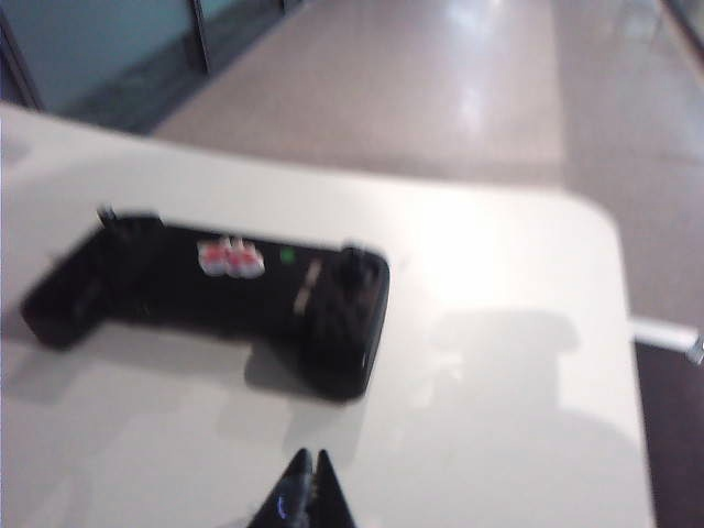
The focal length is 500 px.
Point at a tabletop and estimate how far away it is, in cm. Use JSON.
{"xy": [494, 439], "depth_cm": 27.8}
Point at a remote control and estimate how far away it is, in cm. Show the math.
Pixel: (220, 288)
Edge pixels: (51, 269), (381, 330)
Size in pixels = sqrt((381 - 51)**2 + (330 - 269)**2) = 336 px
Actual size ~ 22.1 cm
Depth = focal length * actual size / size in pixels = 500 * 22.1 / 336 = 32.9 cm
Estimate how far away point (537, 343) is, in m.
0.33
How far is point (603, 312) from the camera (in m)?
0.35
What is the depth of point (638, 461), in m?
0.27
